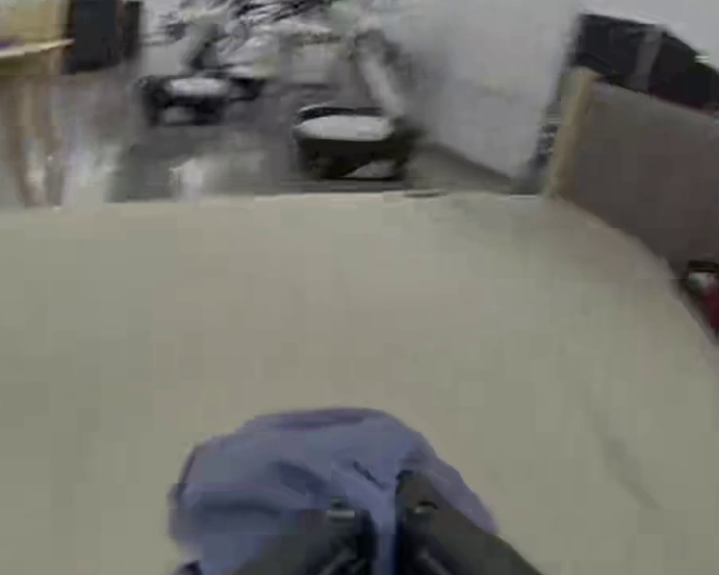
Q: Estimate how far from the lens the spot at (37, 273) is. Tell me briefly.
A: It's about 565 mm away.
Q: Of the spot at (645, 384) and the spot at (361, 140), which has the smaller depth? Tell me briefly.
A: The closer one is the spot at (645, 384).
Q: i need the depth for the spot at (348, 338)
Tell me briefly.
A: Around 537 mm.
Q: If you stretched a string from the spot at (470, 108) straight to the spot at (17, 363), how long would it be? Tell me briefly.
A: Somewhere around 3048 mm.
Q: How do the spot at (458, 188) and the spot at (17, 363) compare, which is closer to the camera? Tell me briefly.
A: Looks like the spot at (17, 363).
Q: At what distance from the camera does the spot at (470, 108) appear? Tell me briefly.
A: About 2911 mm.
